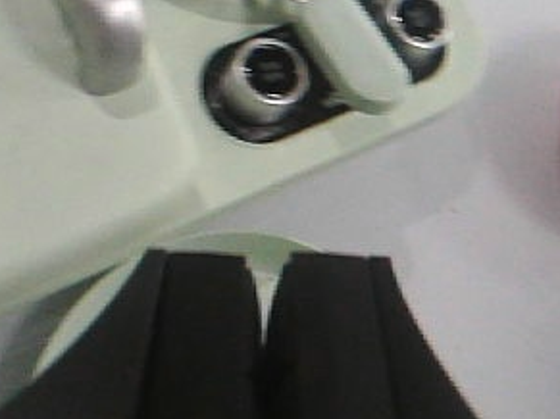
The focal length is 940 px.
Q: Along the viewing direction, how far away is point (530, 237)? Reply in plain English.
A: Point (530, 237) has a depth from the camera of 20.4 inches.
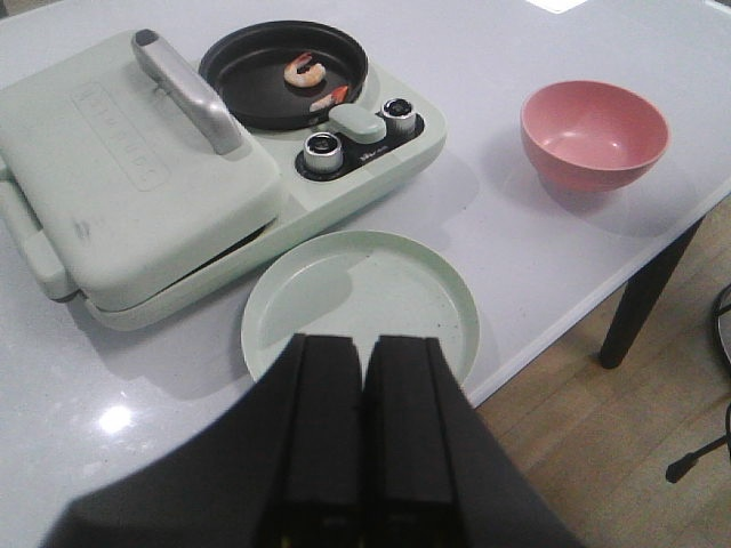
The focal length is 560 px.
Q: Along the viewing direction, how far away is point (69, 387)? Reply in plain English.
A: Point (69, 387) has a depth from the camera of 17.0 inches.
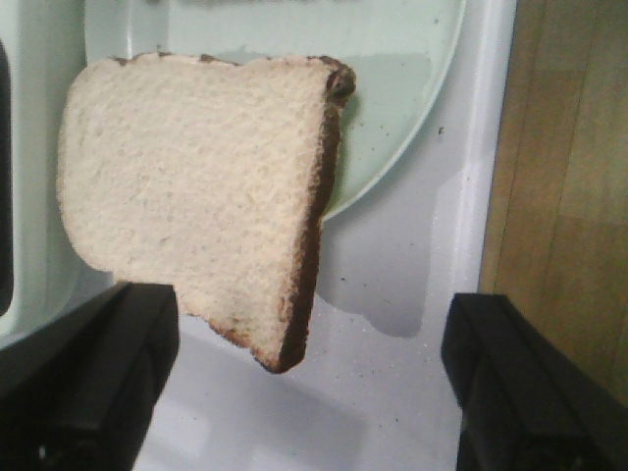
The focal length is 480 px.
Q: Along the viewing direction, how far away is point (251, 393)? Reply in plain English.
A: Point (251, 393) has a depth from the camera of 9.5 inches.
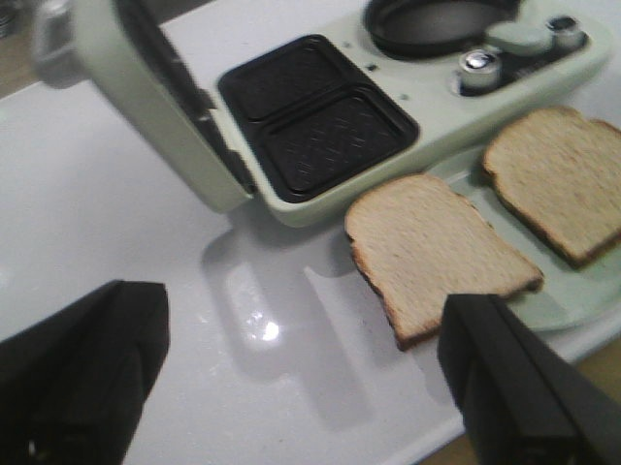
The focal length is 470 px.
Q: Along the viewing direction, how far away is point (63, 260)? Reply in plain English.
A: Point (63, 260) has a depth from the camera of 20.4 inches.
